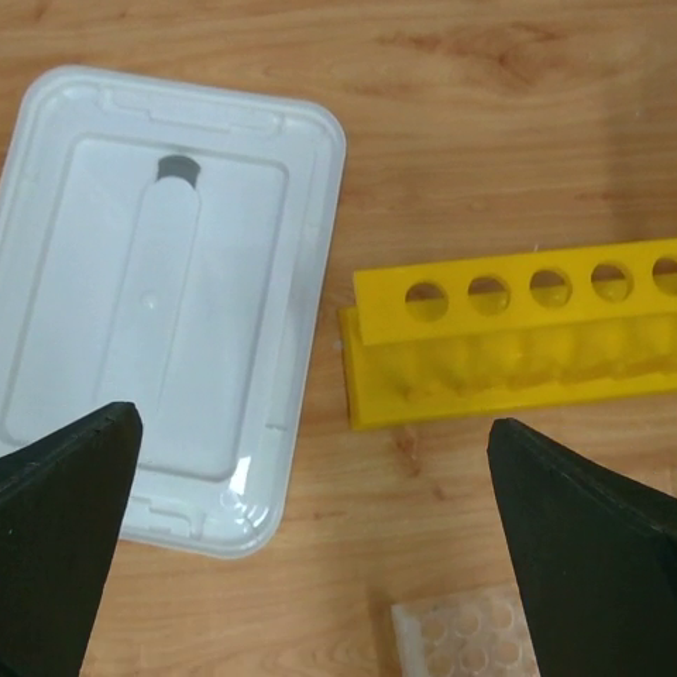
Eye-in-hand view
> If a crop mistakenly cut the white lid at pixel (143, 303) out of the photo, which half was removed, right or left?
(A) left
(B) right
A
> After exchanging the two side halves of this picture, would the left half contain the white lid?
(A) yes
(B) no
B
